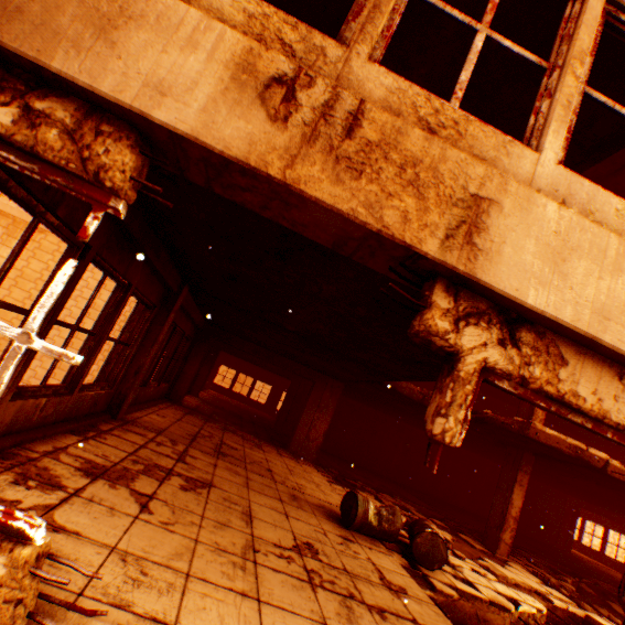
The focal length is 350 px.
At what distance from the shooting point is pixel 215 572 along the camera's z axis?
261 centimetres

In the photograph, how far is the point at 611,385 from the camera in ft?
7.10

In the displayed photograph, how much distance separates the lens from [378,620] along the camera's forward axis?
2969mm

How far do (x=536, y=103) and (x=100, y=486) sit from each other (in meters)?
4.72

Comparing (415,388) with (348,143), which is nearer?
(348,143)

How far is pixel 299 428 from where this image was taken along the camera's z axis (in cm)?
1123

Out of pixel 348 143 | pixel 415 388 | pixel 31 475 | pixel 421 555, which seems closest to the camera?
pixel 348 143

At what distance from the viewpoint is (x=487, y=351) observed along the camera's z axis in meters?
2.03

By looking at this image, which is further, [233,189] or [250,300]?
[250,300]

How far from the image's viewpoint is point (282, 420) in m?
16.0

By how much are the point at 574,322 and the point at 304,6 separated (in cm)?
457

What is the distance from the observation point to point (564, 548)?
17701 mm

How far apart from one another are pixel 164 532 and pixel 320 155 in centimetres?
313

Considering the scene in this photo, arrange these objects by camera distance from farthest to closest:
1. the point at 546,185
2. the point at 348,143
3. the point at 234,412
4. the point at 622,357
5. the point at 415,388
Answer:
the point at 234,412 → the point at 415,388 → the point at 546,185 → the point at 622,357 → the point at 348,143

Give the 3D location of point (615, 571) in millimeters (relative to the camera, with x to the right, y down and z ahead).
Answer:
(15719, 13484, 18352)

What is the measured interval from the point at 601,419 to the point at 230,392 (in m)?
24.9

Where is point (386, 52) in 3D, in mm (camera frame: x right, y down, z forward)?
(883, -3137, 4429)

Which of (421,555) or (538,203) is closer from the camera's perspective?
(538,203)

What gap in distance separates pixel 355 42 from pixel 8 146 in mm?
2004

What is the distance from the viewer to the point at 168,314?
627cm

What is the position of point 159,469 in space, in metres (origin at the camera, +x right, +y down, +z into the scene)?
(-1.94, 1.98, 4.32)

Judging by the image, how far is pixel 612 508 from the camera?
51.5 feet

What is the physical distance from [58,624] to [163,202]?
2121 mm
